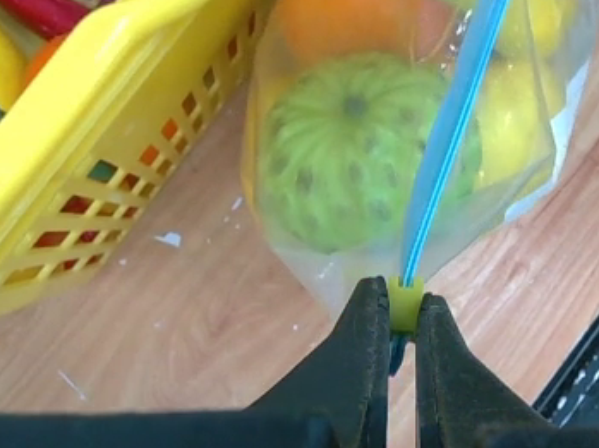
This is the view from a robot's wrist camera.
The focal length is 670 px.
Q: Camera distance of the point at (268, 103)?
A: About 22.7 centimetres
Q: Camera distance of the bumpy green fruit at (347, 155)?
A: About 20.2 centimetres
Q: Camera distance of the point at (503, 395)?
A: About 8.5 centimetres
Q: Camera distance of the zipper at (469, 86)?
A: About 14.7 centimetres
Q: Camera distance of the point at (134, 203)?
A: About 34.3 centimetres
